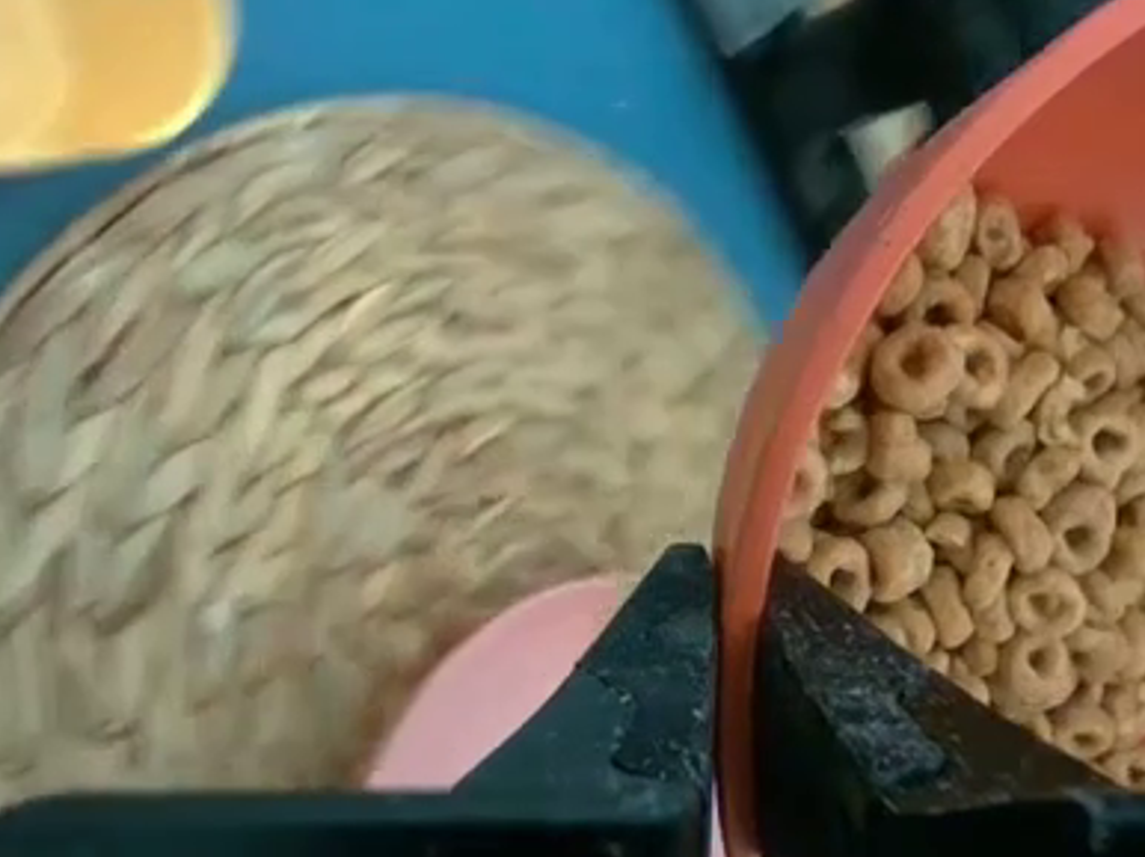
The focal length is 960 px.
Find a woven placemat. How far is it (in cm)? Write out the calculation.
Pixel: (333, 404)
Opposite edges: (57, 244), (387, 715)
Apparent size = √((387 − 57)² + (715 − 244)²) = 575 px
Real size ≈ 17.4 cm
Distance from the camera = focal length × real size ÷ apparent size = 960 × 17.4 ÷ 575 = 29.1 cm
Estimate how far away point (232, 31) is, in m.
0.305
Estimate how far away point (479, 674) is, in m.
0.327
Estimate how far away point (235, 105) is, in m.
0.305
